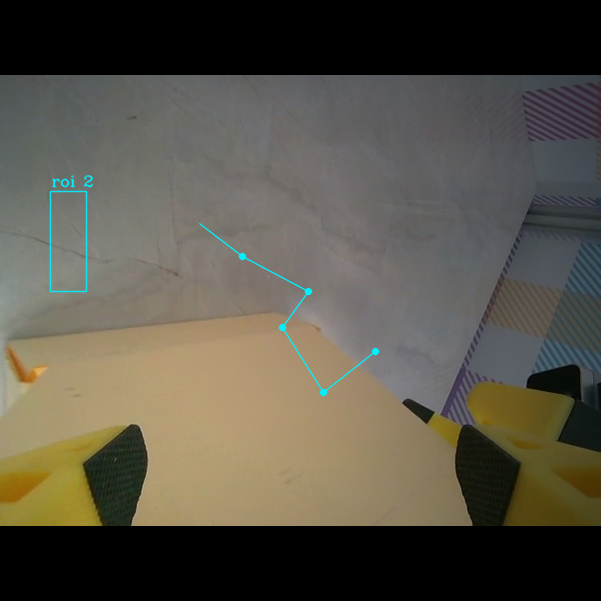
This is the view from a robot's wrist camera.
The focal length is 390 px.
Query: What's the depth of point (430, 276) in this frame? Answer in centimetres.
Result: Approx. 42.4 cm
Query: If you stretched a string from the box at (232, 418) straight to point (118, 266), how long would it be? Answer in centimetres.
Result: Approx. 9.2 cm
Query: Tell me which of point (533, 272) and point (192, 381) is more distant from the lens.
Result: Point (533, 272)
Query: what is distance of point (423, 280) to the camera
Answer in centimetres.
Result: Approx. 41.5 cm
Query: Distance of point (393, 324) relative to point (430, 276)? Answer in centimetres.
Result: Approx. 7.7 cm
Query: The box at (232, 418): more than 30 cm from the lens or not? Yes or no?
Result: No
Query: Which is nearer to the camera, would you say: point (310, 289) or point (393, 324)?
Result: Point (310, 289)
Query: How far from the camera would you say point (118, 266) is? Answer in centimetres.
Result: Approx. 18.2 cm
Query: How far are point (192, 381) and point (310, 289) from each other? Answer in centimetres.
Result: Approx. 14.0 cm
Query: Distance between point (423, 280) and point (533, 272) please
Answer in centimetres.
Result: Approx. 35.3 cm
